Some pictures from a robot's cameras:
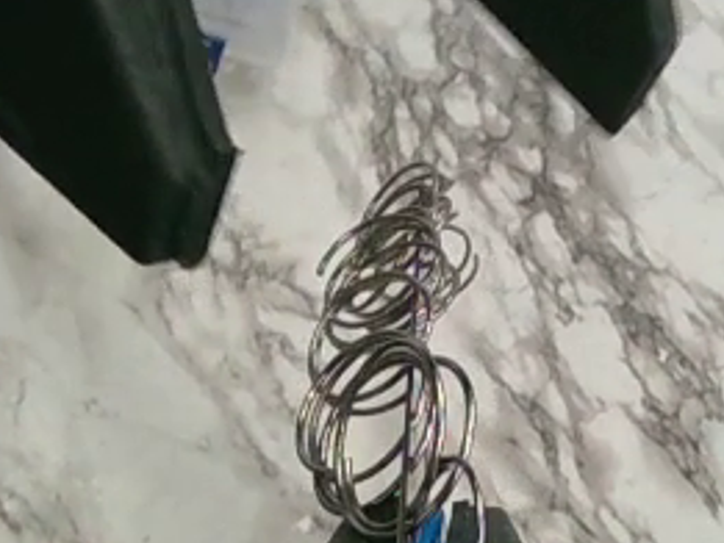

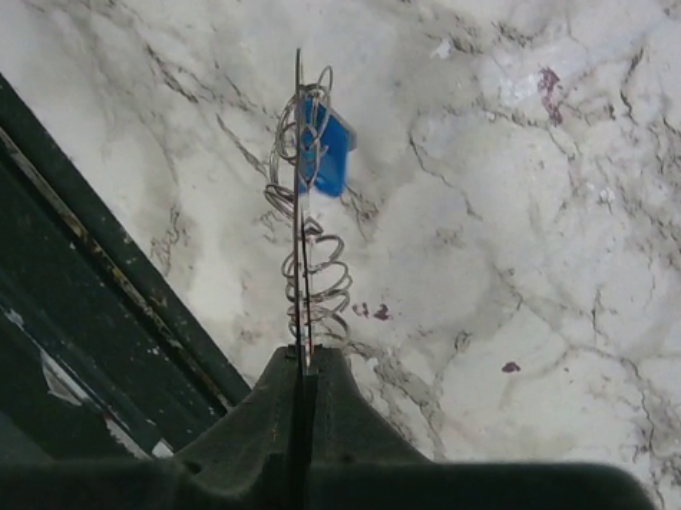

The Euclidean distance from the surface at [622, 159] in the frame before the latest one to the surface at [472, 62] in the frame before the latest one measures 103 mm.
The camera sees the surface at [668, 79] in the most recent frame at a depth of 235 mm.
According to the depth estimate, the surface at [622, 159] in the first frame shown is 632 mm from the camera.
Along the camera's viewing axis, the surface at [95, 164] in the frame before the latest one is 96 mm out.
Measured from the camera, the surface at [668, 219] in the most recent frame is 262 mm away.
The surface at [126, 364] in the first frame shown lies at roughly 460 mm from the camera.
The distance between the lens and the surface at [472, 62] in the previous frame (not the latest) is 631 mm.
